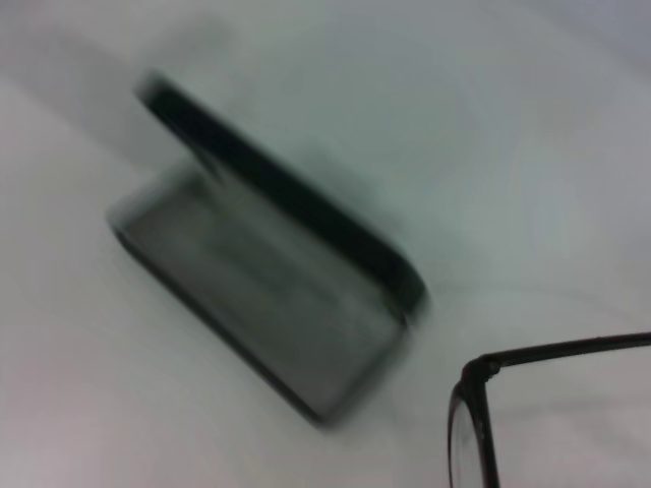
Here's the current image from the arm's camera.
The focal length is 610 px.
Which of these two is further from the camera: the surface at x=254, y=317, the surface at x=489, y=203?
surface at x=489, y=203
Which of these two is further from the camera: the surface at x=357, y=471, the surface at x=568, y=65?
surface at x=568, y=65
Which of these two is further from the camera: the surface at x=223, y=258, the surface at x=151, y=450?
surface at x=223, y=258
What's the camera depth reading for the surface at x=248, y=354 in mm? Digits only.
305
